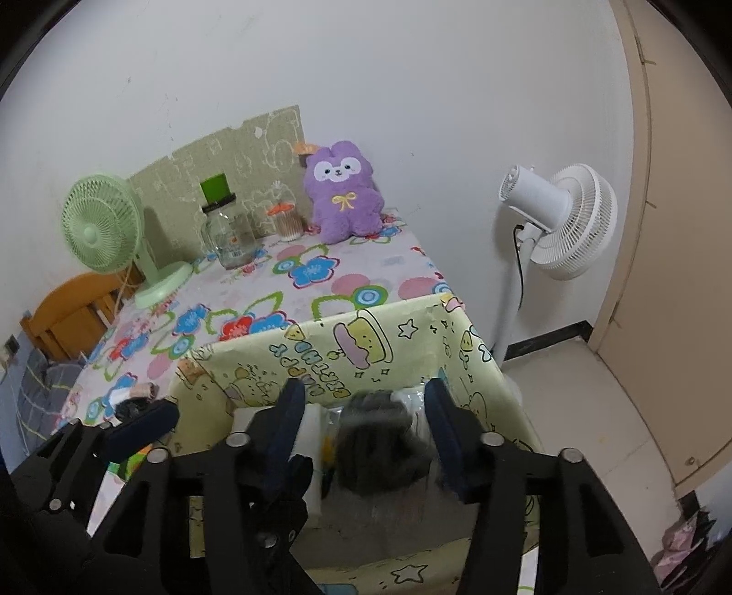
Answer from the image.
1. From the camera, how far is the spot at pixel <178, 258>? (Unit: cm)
62.0 centimeters
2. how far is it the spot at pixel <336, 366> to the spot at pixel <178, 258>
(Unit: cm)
66.3 centimeters
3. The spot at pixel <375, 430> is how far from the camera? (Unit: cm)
15.3 centimeters
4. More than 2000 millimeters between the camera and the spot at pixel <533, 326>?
no
